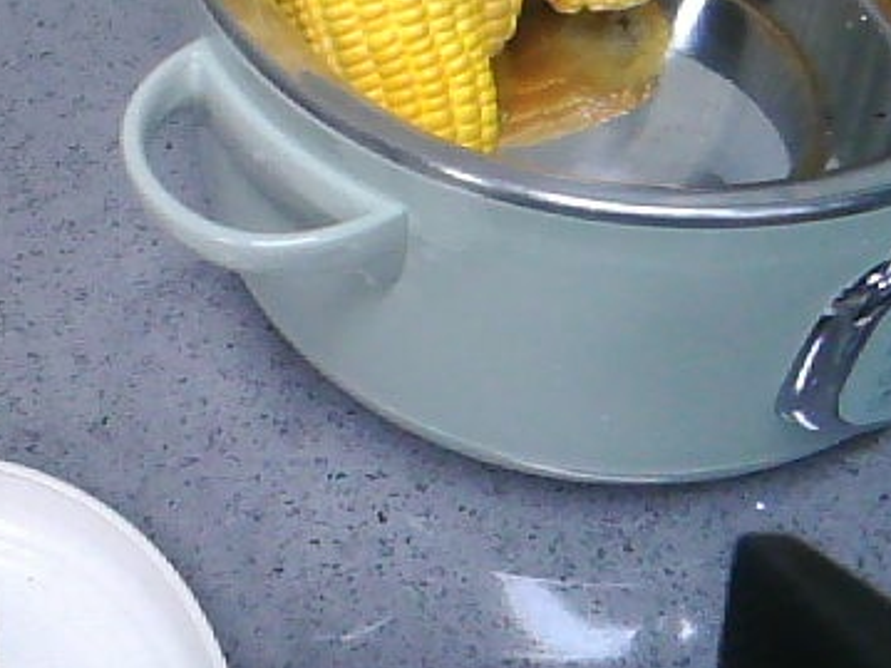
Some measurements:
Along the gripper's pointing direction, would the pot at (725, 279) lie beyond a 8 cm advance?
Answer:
Yes.
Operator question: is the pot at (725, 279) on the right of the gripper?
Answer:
Yes.
